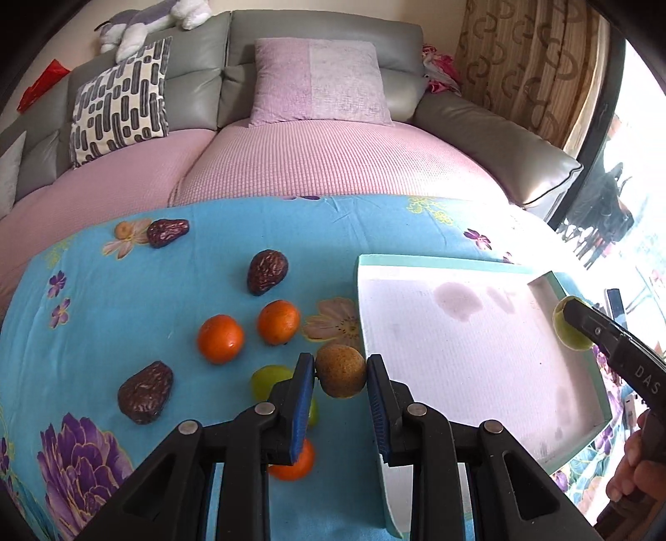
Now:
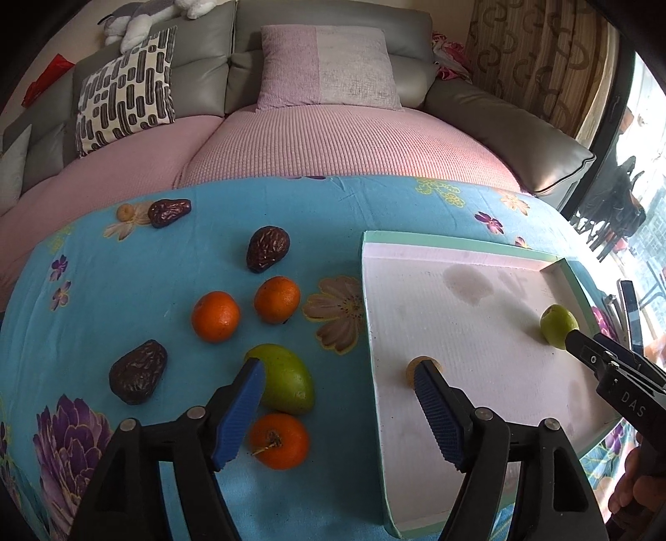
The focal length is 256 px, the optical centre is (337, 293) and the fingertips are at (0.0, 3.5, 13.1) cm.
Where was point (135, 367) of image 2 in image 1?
[144, 388]
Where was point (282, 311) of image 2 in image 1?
[284, 333]
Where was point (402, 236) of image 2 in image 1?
[395, 258]
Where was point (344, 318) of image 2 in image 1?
[342, 338]
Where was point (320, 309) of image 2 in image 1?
[319, 330]
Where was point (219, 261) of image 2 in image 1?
[220, 284]
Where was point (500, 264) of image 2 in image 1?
[489, 280]
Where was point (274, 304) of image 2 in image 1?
[276, 327]
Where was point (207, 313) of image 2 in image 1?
[213, 335]
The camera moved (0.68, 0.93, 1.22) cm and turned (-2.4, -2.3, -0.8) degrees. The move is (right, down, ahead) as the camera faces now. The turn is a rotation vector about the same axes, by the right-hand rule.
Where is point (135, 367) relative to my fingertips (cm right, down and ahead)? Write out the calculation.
Same point in image 1: (144, 388)
Lens distortion: too large to triangulate
Depth by eye ≈ 13.2 cm
Right of the camera ≈ -14.2 cm
Down from the camera ≈ 5.2 cm
From the fingertips = (right, down, depth) − fingertips = (-14.2, 5.2, 13.2) − (0.0, 3.5, 13.1) = (-14.2, 1.7, 0.1) cm
Is that point where the fingertips would close? no
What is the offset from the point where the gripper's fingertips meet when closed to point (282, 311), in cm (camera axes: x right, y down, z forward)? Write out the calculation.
Same point in image 1: (284, 333)
Lens distortion: small
Without the rotation = (284, 333) rotated by (2.4, 2.3, 0.8) degrees = (294, 321)
Disparity in x = 294 − 282 = 12 px
Pixels from centre = 294 − 337 = -43 px
Depth = (focal length × move right − pixels from centre × move ahead) ÷ disparity = (256 × 0.68 − (-43) × 1.22) ÷ 12 = (174.08 − (-52.46)) ÷ 12 = 226.54 ÷ 12 = 18.9 cm
Right of the camera = (x − centre x) × depth ÷ focal length = (282 − 337) × 18.9 ÷ 256 = -4.1 cm
Down from the camera = (y − centre y) × depth ÷ focal length = (311 − 293) × 18.9 ÷ 256 = 1.3 cm
From the fingertips = (right, down, depth) − fingertips = (-4.1, 1.3, 18.9) − (0.0, 3.5, 13.1) = (-4.1, -2.2, 5.8) cm
Is that point where the fingertips would close? no
